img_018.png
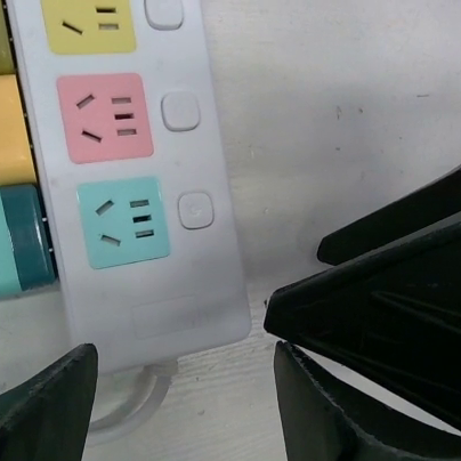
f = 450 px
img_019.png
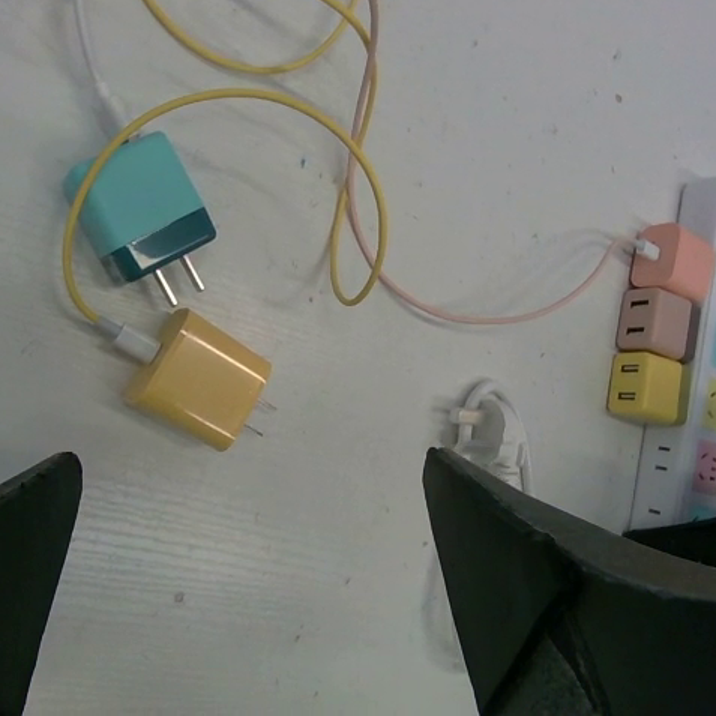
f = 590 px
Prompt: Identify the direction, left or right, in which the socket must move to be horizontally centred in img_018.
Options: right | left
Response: right

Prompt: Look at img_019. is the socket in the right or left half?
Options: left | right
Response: right

